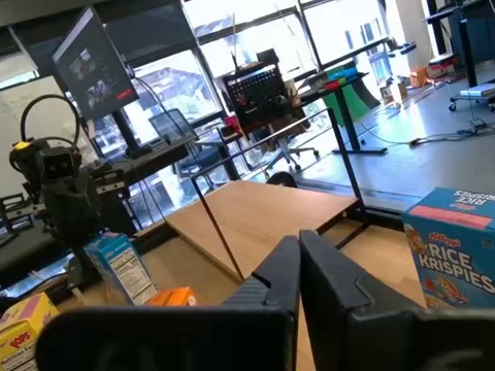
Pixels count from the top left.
> distance from fingertips to the yellow box at (9, 345) in centimetres? Round it. Write numbers in words.
Thirty-six centimetres.
